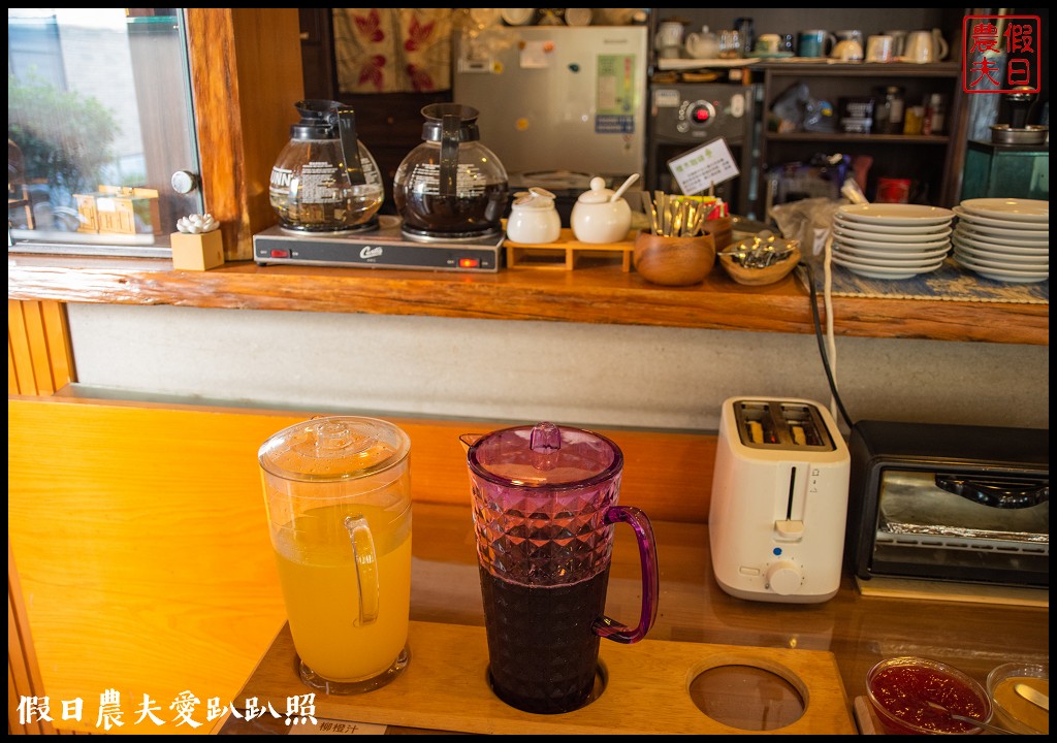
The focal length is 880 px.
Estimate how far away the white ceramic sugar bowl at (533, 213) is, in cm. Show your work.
Opposite edges: (534, 187), (534, 245)
Real size ≈ 9.1 cm
Size in pixels = 245 - 187 = 58 px
Depth = focal length × real size / size in pixels = 880 × 9.1 / 58 = 138.1 cm
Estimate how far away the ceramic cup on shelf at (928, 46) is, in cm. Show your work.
Opposite edges: (904, 47), (948, 47)
Real size ≈ 20.7 cm
Size in pixels = 948 - 904 = 44 px
Depth = focal length × real size / size in pixels = 880 × 20.7 / 44 = 414.0 cm
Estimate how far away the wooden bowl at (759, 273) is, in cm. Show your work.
Opposite edges: (719, 261), (800, 259)
Real size ≈ 12.1 cm
Size in pixels = √((800 - 719)² + (261 - 259)²) = 81 px
Depth = focal length × real size / size in pixels = 880 × 12.1 / 81 = 131.5 cm
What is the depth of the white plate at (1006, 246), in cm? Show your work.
Opposite edges: (953, 243), (1048, 251)
Real size ≈ 13.9 cm
Size in pixels = √((1048 - 953)² + (251 - 243)²) = 95 px
Depth = focal length × real size / size in pixels = 880 × 13.9 / 95 = 128.8 cm
